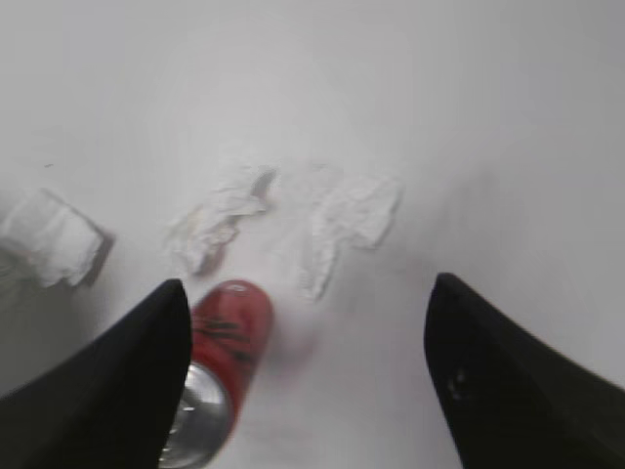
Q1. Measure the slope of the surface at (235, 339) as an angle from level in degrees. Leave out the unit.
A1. 90

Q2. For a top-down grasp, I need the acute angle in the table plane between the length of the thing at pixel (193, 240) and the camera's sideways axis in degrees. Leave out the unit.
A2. 44

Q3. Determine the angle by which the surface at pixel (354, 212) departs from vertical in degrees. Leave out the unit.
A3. 37

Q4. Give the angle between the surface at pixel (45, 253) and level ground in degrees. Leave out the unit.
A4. 8

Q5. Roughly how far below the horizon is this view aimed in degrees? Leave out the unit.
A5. 83

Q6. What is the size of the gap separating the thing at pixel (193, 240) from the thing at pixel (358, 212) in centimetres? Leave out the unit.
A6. 3.2

